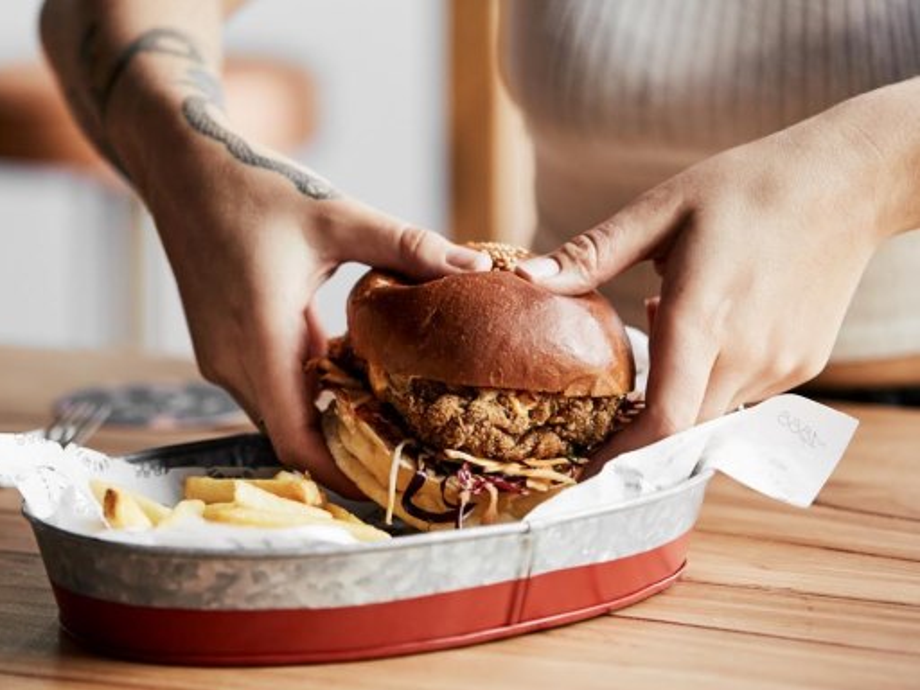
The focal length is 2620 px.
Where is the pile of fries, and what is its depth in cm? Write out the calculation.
Location: (232, 504)
Endpoints: (96, 496), (387, 532)
Apparent size = sqrt((387 - 96)^2 + (532 - 496)^2) = 293 px
Real size ≈ 10.9 cm
Depth = focal length * real size / apparent size = 2620 * 10.9 / 293 = 97.5 cm
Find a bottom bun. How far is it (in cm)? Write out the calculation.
Location: (428, 496)
Endpoints: (324, 433), (521, 518)
Apparent size = sqrt((521 - 324)^2 + (518 - 433)^2) = 215 px
Real size ≈ 8.6 cm
Depth = focal length * real size / apparent size = 2620 * 8.6 / 215 = 104.8 cm
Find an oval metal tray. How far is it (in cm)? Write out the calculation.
Location: (360, 581)
Endpoints: (58, 597), (683, 559)
Apparent size = sqrt((683 - 58)^2 + (597 - 559)^2) = 626 px
Real size ≈ 22.4 cm
Depth = focal length * real size / apparent size = 2620 * 22.4 / 626 = 93.8 cm
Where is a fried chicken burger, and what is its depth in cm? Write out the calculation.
Location: (471, 392)
Endpoints: (324, 421), (629, 360)
Apparent size = sqrt((629 - 324)^2 + (421 - 360)^2) = 311 px
Real size ≈ 12.1 cm
Depth = focal length * real size / apparent size = 2620 * 12.1 / 311 = 101.9 cm
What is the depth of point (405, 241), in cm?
106.3
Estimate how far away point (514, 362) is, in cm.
100.4
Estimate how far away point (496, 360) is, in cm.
100.3
